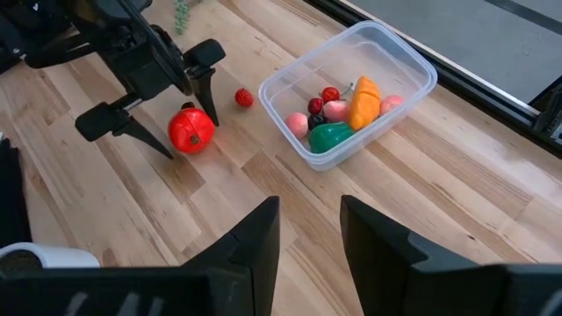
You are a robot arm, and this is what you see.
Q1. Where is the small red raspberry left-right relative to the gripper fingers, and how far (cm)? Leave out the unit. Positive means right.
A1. -7.2

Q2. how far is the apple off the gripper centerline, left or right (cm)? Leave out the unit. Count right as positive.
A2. -13.3

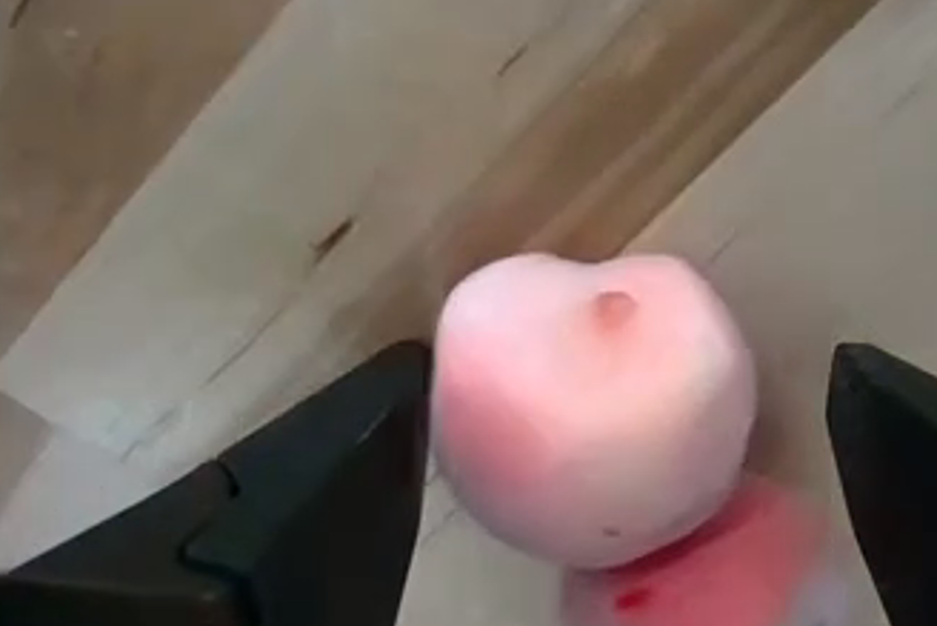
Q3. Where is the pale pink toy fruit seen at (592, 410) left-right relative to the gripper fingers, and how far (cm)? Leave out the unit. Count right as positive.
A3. -0.7

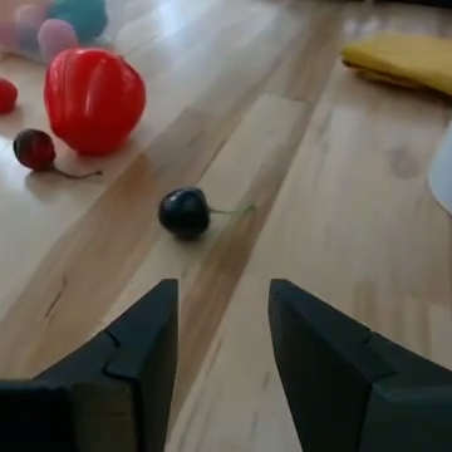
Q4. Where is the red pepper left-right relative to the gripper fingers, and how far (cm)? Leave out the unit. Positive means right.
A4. -6.5

